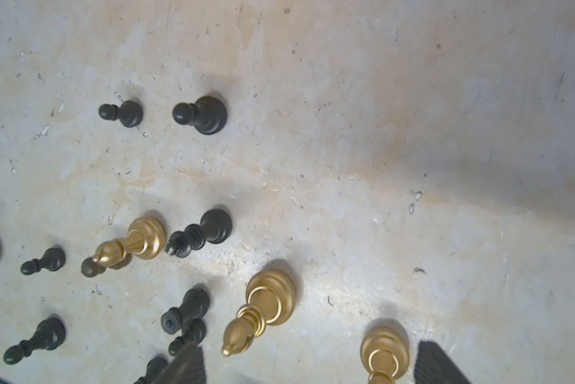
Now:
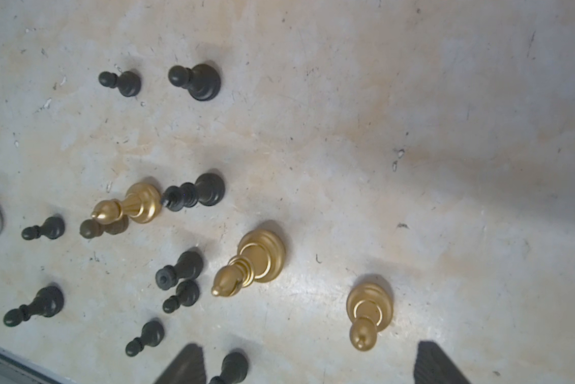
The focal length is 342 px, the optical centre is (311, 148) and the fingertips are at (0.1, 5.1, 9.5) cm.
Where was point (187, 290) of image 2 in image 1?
[193, 328]
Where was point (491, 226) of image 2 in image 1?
[514, 275]
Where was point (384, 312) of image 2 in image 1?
[400, 362]
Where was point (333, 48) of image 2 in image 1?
[347, 82]
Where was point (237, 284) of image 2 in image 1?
[248, 340]
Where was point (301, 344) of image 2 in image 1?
out of view
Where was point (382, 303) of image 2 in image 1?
[398, 352]
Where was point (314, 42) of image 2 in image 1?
[326, 76]
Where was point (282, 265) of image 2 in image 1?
[293, 307]
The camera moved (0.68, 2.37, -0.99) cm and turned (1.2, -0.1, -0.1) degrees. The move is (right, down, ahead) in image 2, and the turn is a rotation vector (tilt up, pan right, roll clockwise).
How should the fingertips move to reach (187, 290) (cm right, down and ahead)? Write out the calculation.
In image 1: (193, 328)
Lens distortion: small
Corrected for the turn = (193, 328) rotated by (-1.2, 0.1, 0.1) degrees = (192, 337)
Parallax in y = 337 - 290 = 47 px
Pixels from centre = 337 - 148 = 189 px
Depth = (focal length * move down - pixels from centre * move ahead) / parallax = (342 * 2.37 - 189 * (-0.99)) / 47 = (810.54 - (-187.11)) / 47 = 997.65 / 47 = 21.2 cm
Right of the camera ~ -7.7 cm
Down from the camera ~ 8.1 cm
Offset = (right, down, depth) - fingertips = (-7.7, 8.1, 21.2) - (0.1, 5.1, 9.5) = (-7.8, 3.0, 11.7) cm
Would closing now pinch that exact spot? no
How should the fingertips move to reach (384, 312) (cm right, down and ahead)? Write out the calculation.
In image 1: (400, 362)
Lens distortion: small
Corrected for the turn = (400, 362) rotated by (-1.2, 0.1, 0.1) degrees = (401, 372)
Parallax in y = 372 - 312 = 60 px
Pixels from centre = 372 - 148 = 224 px
Depth = (focal length * move down - pixels from centre * move ahead) / parallax = (342 * 2.37 - 224 * (-0.99)) / 60 = (810.54 - (-221.76)) / 60 = 1032.3 / 60 = 17.2 cm
Right of the camera ~ 3.7 cm
Down from the camera ~ 7.7 cm
Offset = (right, down, depth) - fingertips = (3.7, 7.7, 17.2) - (0.1, 5.1, 9.5) = (3.6, 2.6, 7.7) cm
Would closing now pinch that exact spot? no
